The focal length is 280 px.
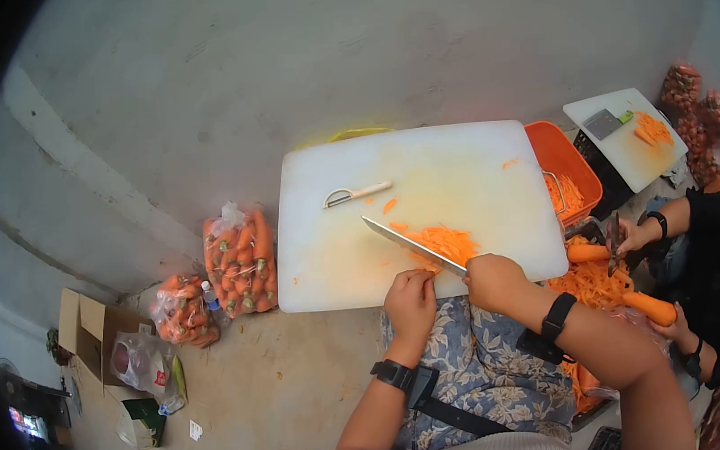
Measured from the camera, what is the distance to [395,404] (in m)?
0.336

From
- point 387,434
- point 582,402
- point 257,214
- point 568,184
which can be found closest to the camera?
point 387,434

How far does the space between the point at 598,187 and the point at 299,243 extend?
760mm

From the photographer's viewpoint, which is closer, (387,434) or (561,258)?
(387,434)

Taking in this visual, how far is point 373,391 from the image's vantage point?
0.351 metres

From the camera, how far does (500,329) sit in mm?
408

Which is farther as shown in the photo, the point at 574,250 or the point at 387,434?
the point at 574,250

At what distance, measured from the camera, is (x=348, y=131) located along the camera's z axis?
30.29 inches

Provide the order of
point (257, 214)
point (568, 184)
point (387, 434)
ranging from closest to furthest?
1. point (387, 434)
2. point (568, 184)
3. point (257, 214)

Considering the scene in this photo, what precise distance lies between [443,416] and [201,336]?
2.792ft

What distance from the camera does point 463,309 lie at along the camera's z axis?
17.50 inches

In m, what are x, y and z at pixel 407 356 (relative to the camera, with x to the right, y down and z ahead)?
(0.068, 0.200, 0.378)

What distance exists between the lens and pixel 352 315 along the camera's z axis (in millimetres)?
882

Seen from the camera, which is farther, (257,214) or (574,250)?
(257,214)

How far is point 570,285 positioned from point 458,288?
1.269ft

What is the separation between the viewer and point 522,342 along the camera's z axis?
28.6cm

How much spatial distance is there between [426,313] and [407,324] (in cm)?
3.5

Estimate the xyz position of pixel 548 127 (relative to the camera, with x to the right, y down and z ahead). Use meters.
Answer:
(0.559, -0.308, 0.649)

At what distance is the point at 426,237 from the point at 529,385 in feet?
1.056

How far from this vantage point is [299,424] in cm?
74.9

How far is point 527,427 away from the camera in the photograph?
275mm

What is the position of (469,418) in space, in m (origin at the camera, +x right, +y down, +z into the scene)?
(0.158, 0.295, 0.317)

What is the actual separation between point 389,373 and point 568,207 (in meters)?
0.679
